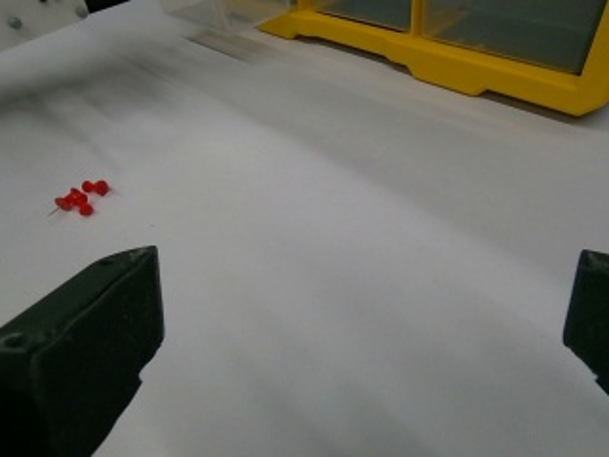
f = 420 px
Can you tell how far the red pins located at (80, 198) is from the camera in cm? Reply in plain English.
The red pins located at (80, 198) sits about 25.0 cm away.

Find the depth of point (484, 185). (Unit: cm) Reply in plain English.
Roughly 21.5 cm from the viewpoint.

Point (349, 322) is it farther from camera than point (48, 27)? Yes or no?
no

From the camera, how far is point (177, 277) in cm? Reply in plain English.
20.2 cm from the camera.

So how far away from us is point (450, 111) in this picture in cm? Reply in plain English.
Maybe 26.8 cm.

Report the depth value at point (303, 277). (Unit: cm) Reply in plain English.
Point (303, 277) sits about 19.1 cm away.

